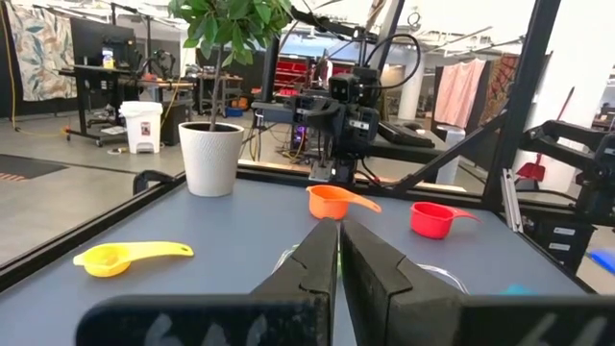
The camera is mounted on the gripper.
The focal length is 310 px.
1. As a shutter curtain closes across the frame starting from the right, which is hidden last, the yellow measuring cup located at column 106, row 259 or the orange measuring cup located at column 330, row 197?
the yellow measuring cup
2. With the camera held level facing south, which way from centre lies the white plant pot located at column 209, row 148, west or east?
east
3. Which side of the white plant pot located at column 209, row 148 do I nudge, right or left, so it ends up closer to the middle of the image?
left
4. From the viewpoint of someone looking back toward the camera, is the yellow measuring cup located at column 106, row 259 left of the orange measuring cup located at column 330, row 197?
no
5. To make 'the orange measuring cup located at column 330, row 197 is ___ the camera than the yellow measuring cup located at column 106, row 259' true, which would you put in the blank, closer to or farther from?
farther from
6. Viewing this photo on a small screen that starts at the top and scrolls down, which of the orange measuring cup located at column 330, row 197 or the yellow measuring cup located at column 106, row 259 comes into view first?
the orange measuring cup
